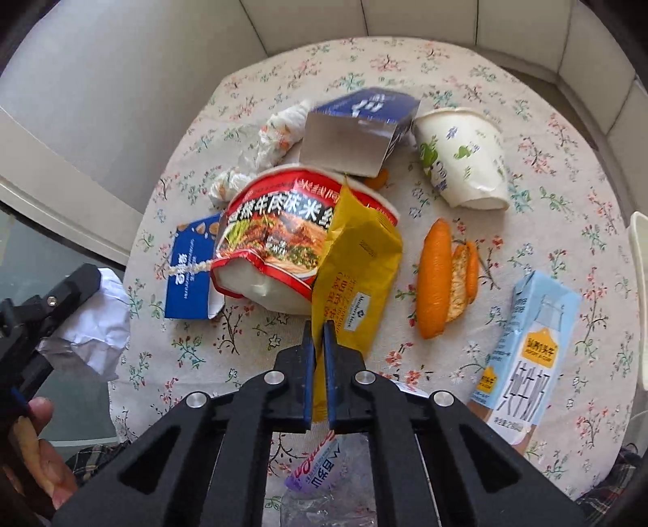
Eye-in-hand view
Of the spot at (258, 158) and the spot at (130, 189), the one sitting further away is the spot at (130, 189).
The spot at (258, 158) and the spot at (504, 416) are 10.8 in apart.
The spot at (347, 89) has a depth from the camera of 9.0 in.
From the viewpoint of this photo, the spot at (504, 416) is 3.7 in away.
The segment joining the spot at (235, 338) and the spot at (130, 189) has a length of 15.4 in.
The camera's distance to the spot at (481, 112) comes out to 7.5 in.
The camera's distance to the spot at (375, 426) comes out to 2.2 in.
